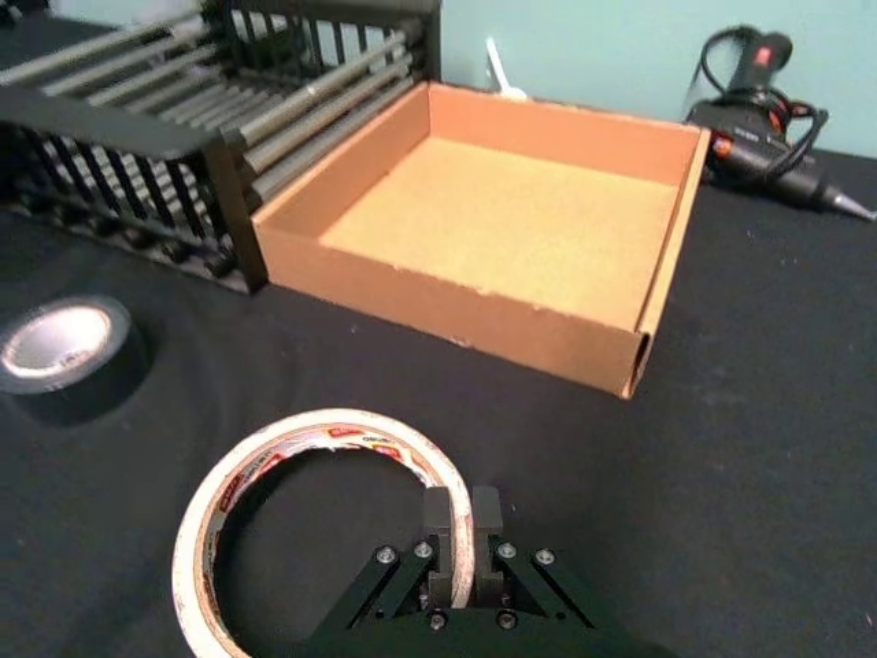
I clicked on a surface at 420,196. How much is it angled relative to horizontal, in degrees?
0°
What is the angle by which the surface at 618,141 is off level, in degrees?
87°
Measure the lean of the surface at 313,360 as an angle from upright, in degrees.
90°
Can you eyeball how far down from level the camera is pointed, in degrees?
44°
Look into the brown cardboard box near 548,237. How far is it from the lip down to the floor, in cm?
3.8 centimeters
